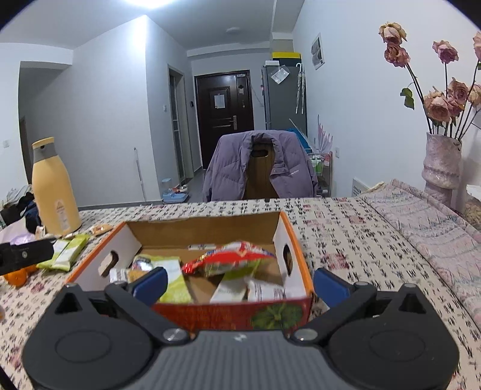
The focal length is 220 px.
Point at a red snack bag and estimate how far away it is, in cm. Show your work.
Position in the image: (234, 255)
Edges: (223, 246), (230, 270)
Apparent size = √((230 − 223)² + (270 − 246)²) = 25 px
True size ≈ 3.4 cm
Distance = focal length × true size / apparent size = 220 × 3.4 / 25 = 29.9 cm
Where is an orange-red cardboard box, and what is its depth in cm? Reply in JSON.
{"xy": [174, 237], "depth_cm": 44.3}
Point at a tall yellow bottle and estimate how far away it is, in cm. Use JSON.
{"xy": [50, 180], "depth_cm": 47.2}
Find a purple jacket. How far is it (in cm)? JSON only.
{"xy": [293, 176], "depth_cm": 114.9}
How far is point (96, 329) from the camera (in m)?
0.049
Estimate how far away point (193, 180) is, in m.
3.955
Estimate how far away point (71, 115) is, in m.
2.338
